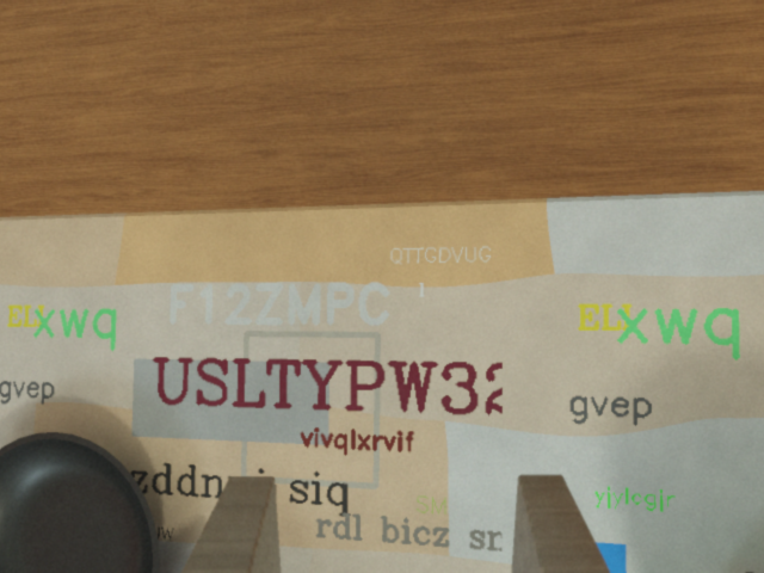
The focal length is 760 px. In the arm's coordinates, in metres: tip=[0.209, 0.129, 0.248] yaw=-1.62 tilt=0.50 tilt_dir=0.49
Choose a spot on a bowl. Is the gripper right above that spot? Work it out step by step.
Bowl: pixel (54, 512)
Spot straight below the gripper: (528, 411)
Gap right in the picture ≈ -0.218 m
Gap up in the picture ≈ -0.053 m
Picture right, in the arm's axes = (cos(yaw), sin(yaw)) = (cos(-1.62), sin(-1.62)) = (-0.049, -0.999)
Picture up, in the arm's axes = (-sin(yaw), cos(yaw)) = (0.999, -0.049)
Move = gap right · picture right + gap up · picture up = -0.218 · (-0.049, -0.999) + (-0.053) · (0.999, -0.049) = (-0.042, 0.220) m
Goal = tip + move = (0.209, 0.129) + (-0.042, 0.220) = (0.167, 0.349) m
Distance to move = √((-0.042)² + 0.220²) = 0.224 m
Lined up (within 0.02 m)? 0.224 ≥ 0.02, so no
